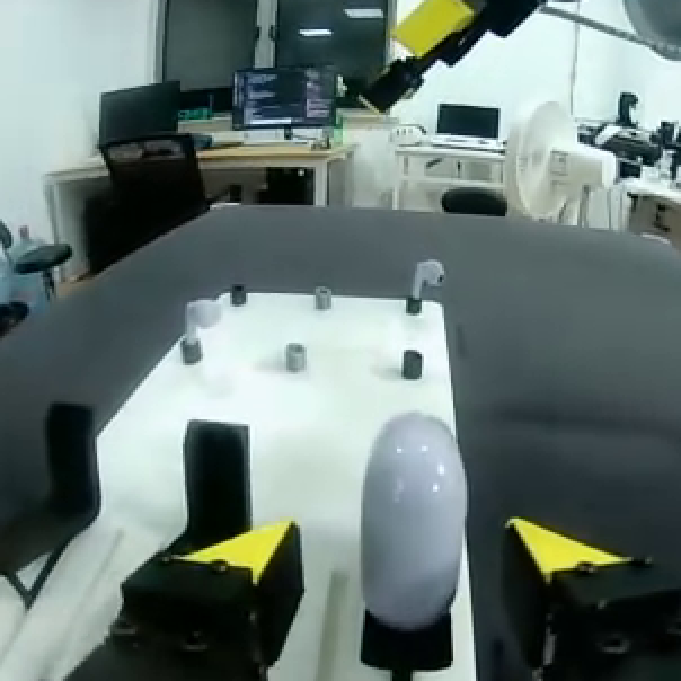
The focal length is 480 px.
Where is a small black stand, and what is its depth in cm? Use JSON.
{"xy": [407, 643], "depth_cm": 9.1}
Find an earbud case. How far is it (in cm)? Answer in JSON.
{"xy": [413, 513], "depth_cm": 9.2}
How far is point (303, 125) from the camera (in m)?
2.29
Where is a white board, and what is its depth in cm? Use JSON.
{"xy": [323, 416], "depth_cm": 20.6}
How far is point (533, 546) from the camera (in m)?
0.10
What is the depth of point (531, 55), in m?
2.32
